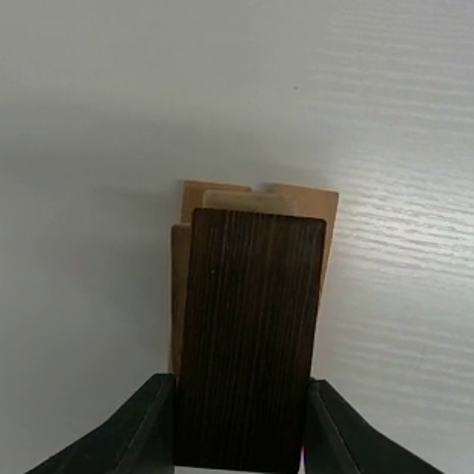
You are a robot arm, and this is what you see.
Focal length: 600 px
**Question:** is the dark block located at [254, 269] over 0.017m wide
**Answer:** Yes

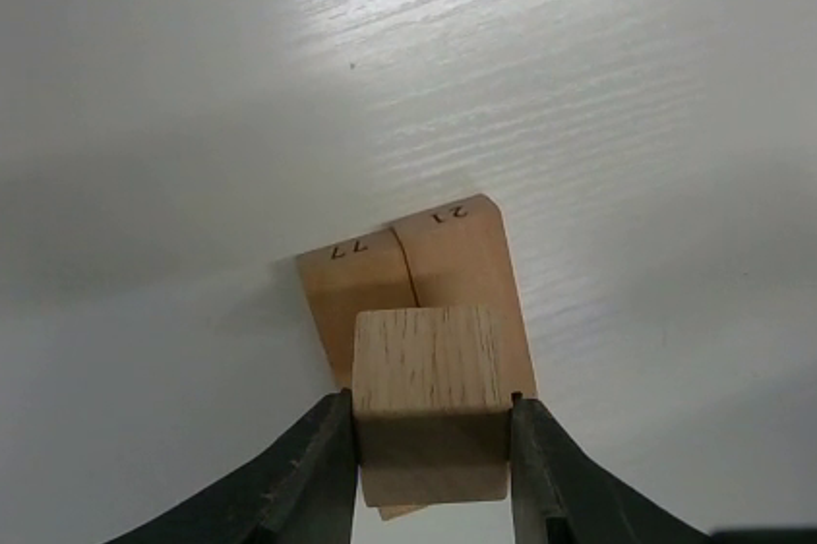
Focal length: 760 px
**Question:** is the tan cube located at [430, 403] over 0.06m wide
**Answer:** No

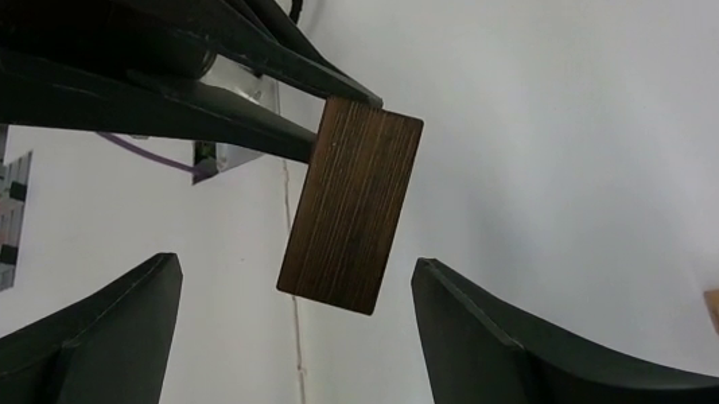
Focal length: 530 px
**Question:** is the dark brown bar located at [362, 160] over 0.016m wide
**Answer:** Yes

